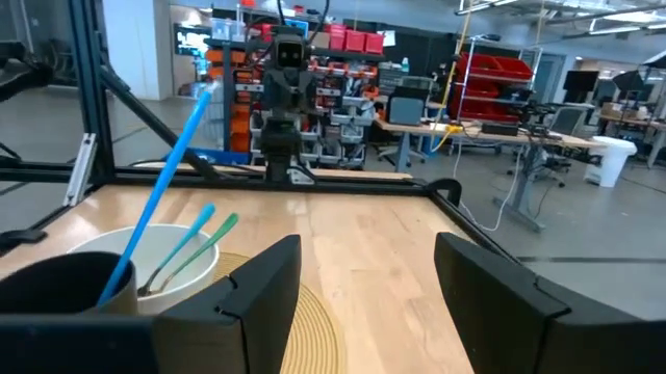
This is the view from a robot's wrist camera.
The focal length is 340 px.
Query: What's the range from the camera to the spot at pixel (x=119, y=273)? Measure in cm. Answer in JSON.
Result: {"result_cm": 24}
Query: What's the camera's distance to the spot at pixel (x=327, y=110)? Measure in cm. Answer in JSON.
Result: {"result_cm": 228}
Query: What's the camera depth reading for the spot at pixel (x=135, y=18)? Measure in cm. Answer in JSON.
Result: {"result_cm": 461}
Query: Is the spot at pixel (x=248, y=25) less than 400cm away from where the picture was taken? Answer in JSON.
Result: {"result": true}
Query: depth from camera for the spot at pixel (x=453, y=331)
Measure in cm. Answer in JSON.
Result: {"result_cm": 39}
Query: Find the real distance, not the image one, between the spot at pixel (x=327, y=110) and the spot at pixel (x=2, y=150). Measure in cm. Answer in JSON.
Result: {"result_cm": 176}
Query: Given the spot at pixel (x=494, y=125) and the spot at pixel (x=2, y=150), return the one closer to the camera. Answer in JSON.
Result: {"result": "spot at pixel (x=2, y=150)"}
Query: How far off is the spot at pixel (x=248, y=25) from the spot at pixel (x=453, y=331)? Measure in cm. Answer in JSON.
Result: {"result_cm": 284}
